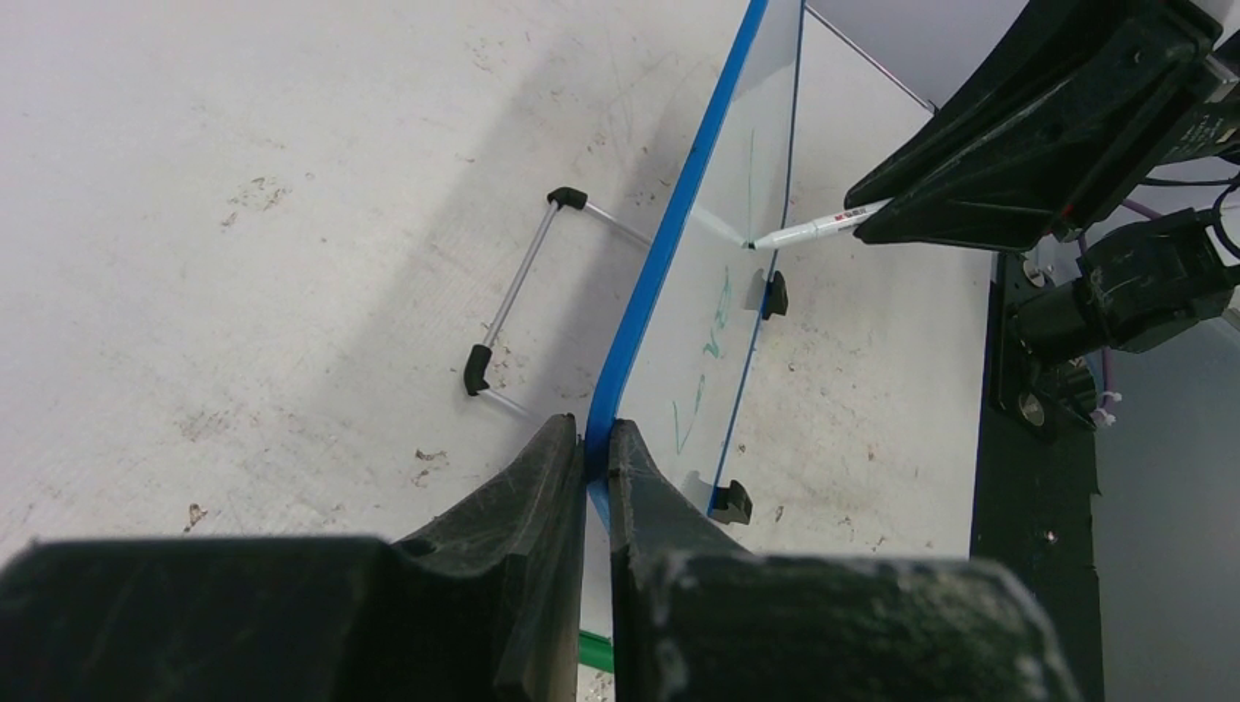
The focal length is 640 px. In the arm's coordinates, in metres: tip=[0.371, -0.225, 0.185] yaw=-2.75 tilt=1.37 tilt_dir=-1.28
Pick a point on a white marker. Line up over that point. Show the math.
White marker: pixel (841, 223)
Spot straight below the gripper: (443, 545)
Offset right in the image ≈ 0.139 m
Offset up in the image ≈ 0.137 m
Image right, in the arm's axes = (cos(yaw), sin(yaw)) = (cos(-2.75), sin(-2.75)) = (-0.924, -0.382)
Image up, in the arm's axes = (-sin(yaw), cos(yaw)) = (0.382, -0.924)
Move = offset right × image right + offset up × image up = 0.139 × (-0.924, -0.382) + 0.137 × (0.382, -0.924) = (-0.076, -0.180) m
Target = tip + move = (0.371, -0.225) + (-0.076, -0.180) = (0.295, -0.405) m
Length of the move = √((-0.076)² + (-0.180)²) = 0.195 m
Lined up before moving (within 0.02 m)? 0.195 ≥ 0.02, so no
